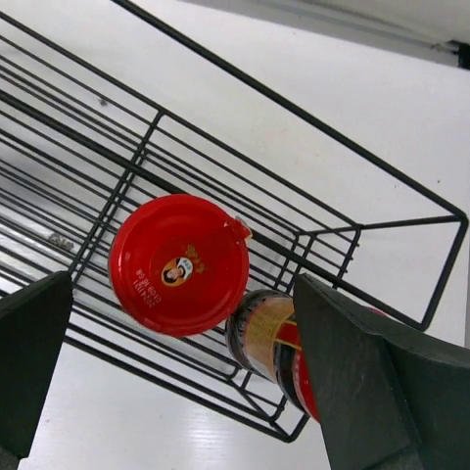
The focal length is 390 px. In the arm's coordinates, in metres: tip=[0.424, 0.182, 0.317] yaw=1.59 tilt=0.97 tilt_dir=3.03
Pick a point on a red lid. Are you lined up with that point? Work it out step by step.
Red lid: at (179, 252)
Going straight down, the gripper lands at: (171, 278)
Error right in the image: about 0.003 m
Error up in the image: about 0.012 m
Image right, in the arm's axes = (cos(yaw), sin(yaw)) = (cos(1.59), sin(1.59)) = (-0.019, 1.000)
Image up, in the arm's axes = (-sin(yaw), cos(yaw)) = (-1.000, -0.019)
Move = error right * image right + error up * image up = 0.003 * (-0.019, 1.000) + 0.012 * (-1.000, -0.019) = (-0.012, 0.003) m
Target = tip + move = (0.424, 0.182) + (-0.012, 0.003) = (0.412, 0.185) m
Distance to move = sqrt((-0.012)^2 + 0.003^2) = 0.012 m
Lined up (within 0.02 m)? 0.012 < 0.02, so yes
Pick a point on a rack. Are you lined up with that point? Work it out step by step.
Rack: at (62, 149)
Going straight down, the gripper lands at: (171, 278)
Error right in the image: about -0.092 m
Error up in the image: about 0.134 m
Image right, in the arm's axes = (cos(yaw), sin(yaw)) = (cos(1.59), sin(1.59)) = (-0.019, 1.000)
Image up, in the arm's axes = (-sin(yaw), cos(yaw)) = (-1.000, -0.019)
Move = error right * image right + error up * image up = -0.092 * (-0.019, 1.000) + 0.134 * (-1.000, -0.019) = (-0.132, -0.095) m
Target = tip + move = (0.424, 0.182) + (-0.132, -0.095) = (0.292, 0.087) m
Distance to move = sqrt((-0.132)^2 + (-0.095)^2) = 0.163 m
Lined up (within 0.02 m)? 0.163 >= 0.02, so no
